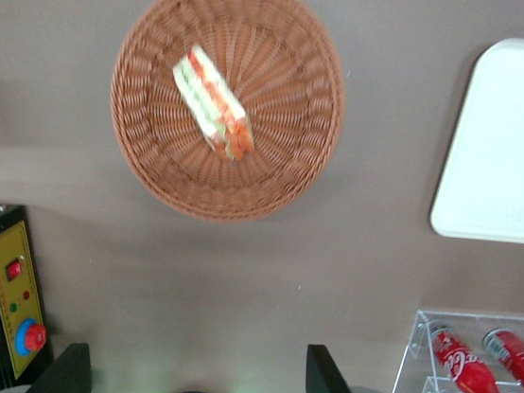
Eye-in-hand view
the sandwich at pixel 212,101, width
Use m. It measures about 0.050 metres.
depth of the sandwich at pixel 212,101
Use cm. Maybe 41.3 centimetres.
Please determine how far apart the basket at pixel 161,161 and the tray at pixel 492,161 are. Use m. Around 0.471 metres.
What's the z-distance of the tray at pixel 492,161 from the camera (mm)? That's 518 millimetres.
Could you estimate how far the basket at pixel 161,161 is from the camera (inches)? Maybe 20.6 inches.
